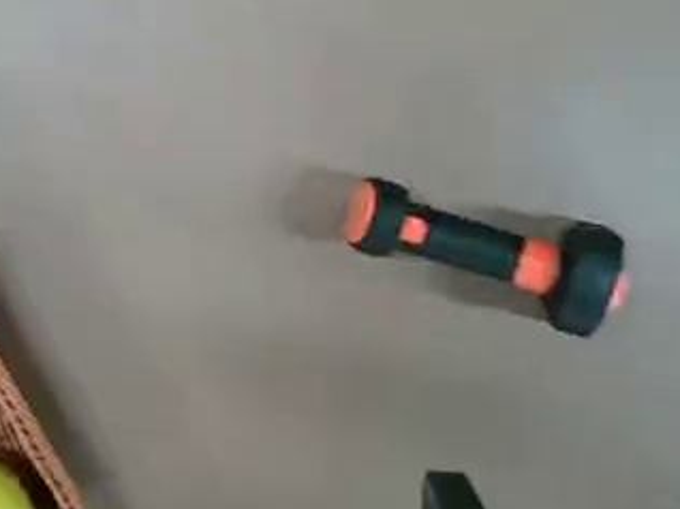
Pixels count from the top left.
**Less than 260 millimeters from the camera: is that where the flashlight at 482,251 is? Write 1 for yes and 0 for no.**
0

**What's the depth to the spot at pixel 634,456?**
64 centimeters

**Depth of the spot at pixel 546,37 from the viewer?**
58 centimeters

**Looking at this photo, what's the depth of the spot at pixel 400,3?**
56 centimeters

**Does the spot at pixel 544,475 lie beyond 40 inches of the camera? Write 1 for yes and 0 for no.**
0

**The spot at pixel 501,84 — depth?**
58 centimeters

